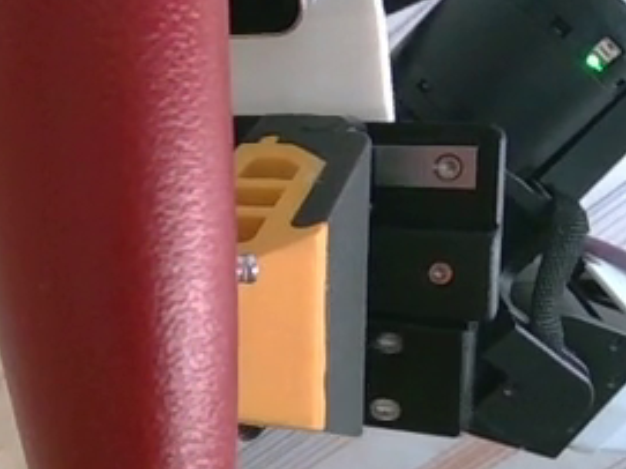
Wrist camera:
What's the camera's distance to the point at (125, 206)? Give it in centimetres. 6.0 centimetres.
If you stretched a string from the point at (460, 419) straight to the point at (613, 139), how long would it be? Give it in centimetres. 12.1 centimetres.
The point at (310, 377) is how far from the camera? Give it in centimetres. 14.8 centimetres.
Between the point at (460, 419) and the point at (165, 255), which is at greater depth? The point at (460, 419).
